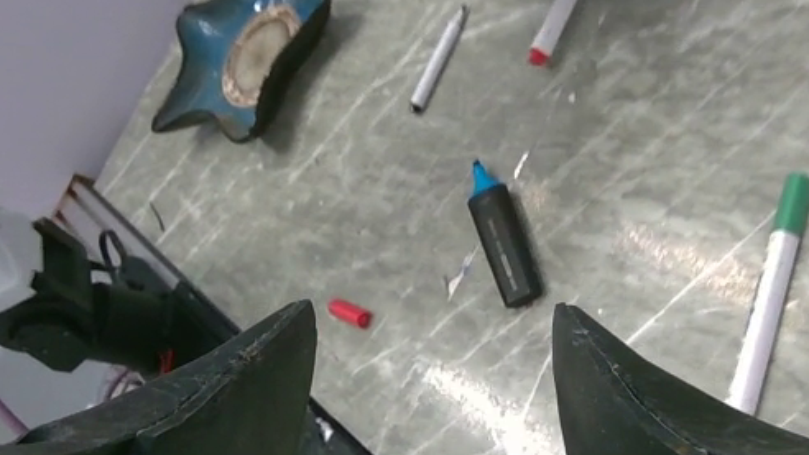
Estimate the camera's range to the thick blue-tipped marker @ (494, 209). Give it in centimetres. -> Around 39 centimetres.
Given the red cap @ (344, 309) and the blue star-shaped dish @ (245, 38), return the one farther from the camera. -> The blue star-shaped dish.
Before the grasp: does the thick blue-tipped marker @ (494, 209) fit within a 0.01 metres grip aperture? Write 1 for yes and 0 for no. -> 0
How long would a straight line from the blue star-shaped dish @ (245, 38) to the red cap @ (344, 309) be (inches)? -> Around 13 inches.
